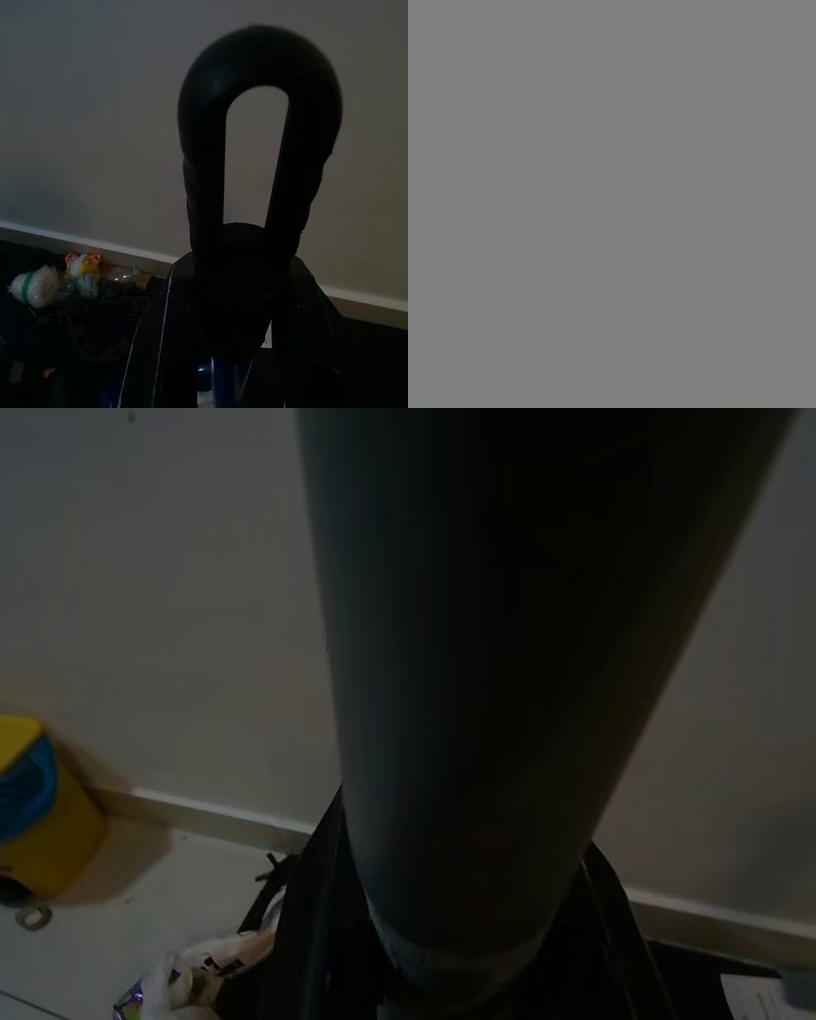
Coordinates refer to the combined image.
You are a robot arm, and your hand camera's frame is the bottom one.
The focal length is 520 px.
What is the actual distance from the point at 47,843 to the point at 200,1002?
41.3cm

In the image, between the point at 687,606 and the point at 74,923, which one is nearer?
the point at 687,606

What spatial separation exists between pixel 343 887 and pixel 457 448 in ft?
0.171

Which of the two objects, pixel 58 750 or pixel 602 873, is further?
pixel 58 750

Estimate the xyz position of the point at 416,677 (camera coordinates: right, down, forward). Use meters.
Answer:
(0.001, -0.003, 0.046)

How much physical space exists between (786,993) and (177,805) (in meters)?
0.948

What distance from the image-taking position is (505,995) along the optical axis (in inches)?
2.67

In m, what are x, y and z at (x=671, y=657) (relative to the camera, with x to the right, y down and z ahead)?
(0.025, -0.005, 0.047)

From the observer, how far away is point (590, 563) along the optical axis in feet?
0.124

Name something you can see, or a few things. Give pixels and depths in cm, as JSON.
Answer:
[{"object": "close handle", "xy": [498, 663], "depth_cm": 4.2}]

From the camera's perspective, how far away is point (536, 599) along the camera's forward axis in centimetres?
3.9

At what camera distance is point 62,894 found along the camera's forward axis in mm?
898

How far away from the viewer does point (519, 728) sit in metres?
0.045

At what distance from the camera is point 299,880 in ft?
0.238

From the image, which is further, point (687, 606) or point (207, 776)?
point (207, 776)

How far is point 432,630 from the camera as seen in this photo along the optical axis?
43 millimetres

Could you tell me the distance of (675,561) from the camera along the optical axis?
0.127 feet

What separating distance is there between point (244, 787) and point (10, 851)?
400mm
